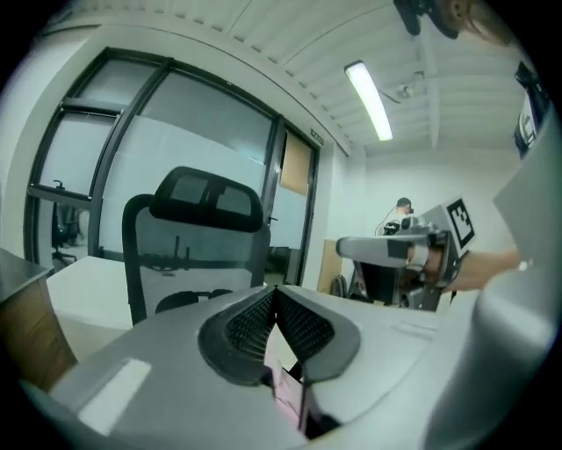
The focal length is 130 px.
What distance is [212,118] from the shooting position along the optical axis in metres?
1.146

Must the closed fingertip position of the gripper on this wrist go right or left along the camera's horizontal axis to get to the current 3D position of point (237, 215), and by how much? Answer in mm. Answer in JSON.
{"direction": "left", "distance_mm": 149}

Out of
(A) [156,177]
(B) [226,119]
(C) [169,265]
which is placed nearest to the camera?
(C) [169,265]

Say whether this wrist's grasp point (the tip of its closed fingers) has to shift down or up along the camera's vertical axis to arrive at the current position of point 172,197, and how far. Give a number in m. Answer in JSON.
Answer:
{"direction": "up", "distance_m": 0.128}

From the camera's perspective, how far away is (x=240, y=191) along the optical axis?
45.7 centimetres

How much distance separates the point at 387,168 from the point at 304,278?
243.5 cm

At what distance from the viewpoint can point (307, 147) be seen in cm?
204.2

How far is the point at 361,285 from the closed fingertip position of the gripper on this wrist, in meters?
0.119

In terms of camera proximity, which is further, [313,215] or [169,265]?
[313,215]

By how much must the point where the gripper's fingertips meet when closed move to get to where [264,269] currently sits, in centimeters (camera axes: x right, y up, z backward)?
(-6.0, -13.7, -42.4)

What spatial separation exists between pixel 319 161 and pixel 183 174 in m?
2.306

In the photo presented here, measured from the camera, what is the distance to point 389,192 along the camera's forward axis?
183.1 cm

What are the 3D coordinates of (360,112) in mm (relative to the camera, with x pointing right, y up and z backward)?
(1236, 1648, -1439)

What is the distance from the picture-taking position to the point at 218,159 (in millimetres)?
1227

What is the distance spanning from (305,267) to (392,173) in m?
2.236

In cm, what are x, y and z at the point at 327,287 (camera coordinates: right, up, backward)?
(81.3, -103.3, -193.5)

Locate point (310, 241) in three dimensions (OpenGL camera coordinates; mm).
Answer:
(528, -283, -2073)

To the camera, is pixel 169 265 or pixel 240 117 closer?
pixel 169 265

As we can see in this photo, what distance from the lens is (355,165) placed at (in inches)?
86.95

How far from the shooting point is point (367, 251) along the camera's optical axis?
12.2 cm

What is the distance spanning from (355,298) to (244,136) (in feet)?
9.690

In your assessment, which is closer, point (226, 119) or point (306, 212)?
point (226, 119)

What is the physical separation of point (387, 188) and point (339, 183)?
87.8cm

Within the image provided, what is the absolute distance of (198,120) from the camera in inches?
41.68

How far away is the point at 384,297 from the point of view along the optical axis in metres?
0.134

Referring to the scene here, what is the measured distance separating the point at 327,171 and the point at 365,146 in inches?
47.89

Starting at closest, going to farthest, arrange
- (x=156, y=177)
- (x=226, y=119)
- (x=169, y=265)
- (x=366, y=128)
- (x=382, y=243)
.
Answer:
(x=382, y=243) < (x=169, y=265) < (x=156, y=177) < (x=226, y=119) < (x=366, y=128)
